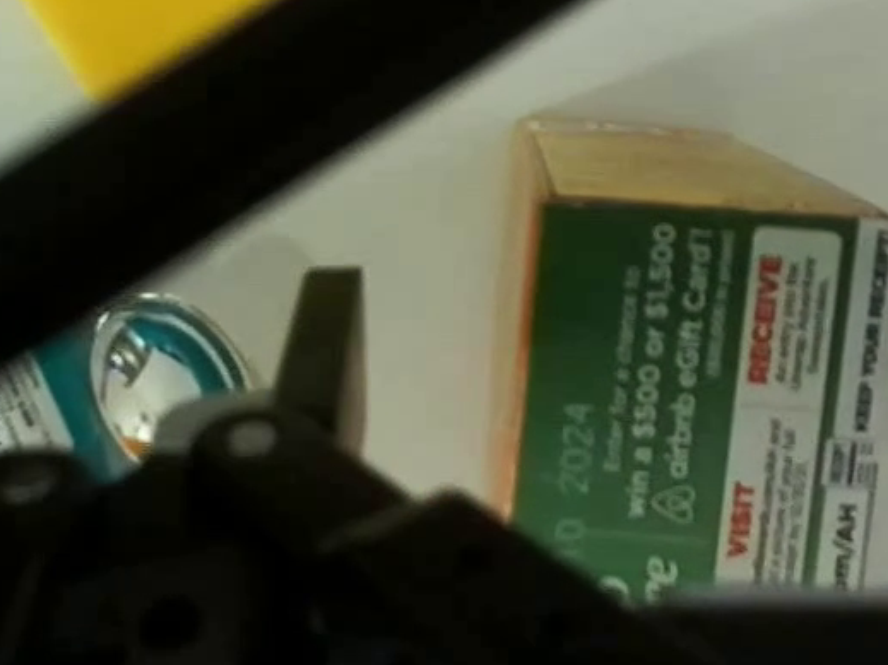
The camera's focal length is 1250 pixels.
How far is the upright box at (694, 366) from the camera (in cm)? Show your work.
True size ≈ 5.2 cm
Edges: (500, 347), (876, 384)
Apparent size = √((876 − 500)² + (384 − 347)²) = 378 px
Depth = focal length × true size / apparent size = 1250 × 5.2 / 378 = 17.2 cm
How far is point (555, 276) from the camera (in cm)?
17.1
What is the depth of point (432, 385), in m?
0.297
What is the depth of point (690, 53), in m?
0.285
